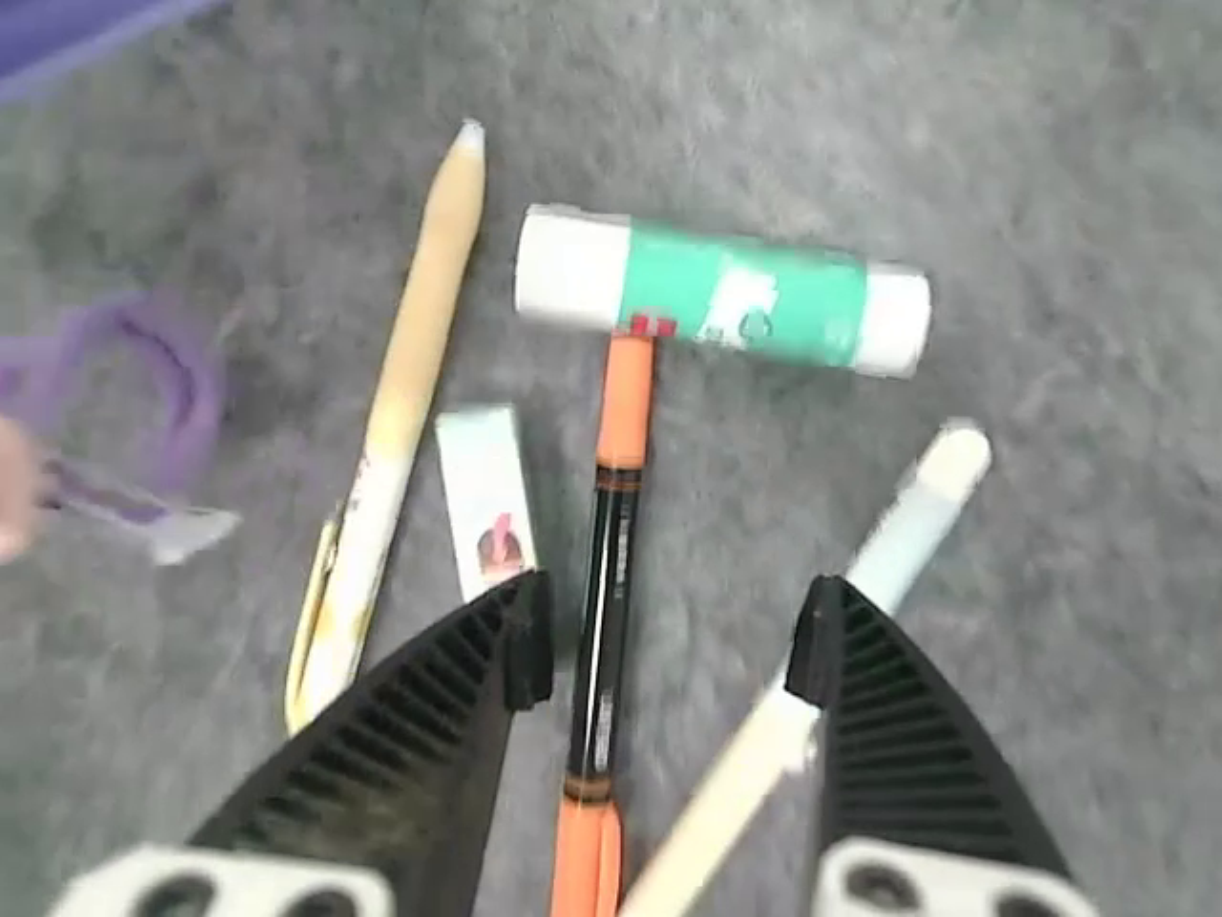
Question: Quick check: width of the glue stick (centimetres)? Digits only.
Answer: 2.2

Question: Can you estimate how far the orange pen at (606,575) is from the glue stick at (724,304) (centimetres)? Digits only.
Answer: 6.2

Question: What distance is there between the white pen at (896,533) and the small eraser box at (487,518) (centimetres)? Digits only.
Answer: 8.7

